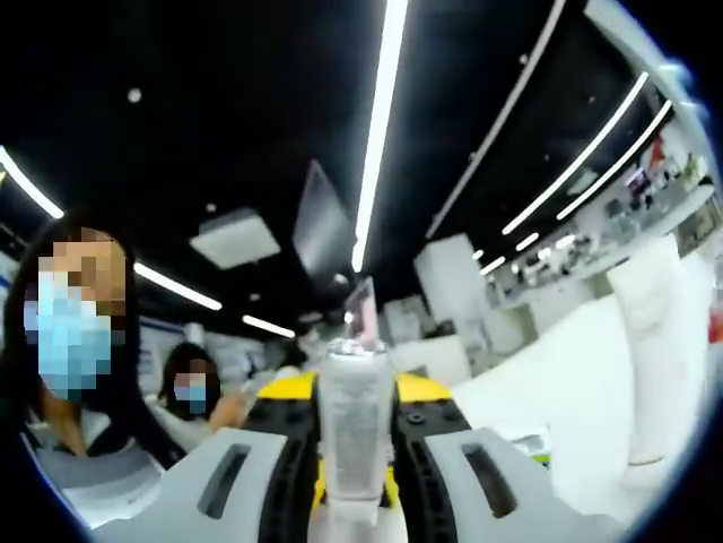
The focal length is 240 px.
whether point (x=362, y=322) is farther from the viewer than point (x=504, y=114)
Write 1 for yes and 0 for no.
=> 0
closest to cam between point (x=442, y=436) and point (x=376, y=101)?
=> point (x=442, y=436)
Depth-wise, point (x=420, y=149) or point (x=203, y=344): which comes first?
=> point (x=420, y=149)
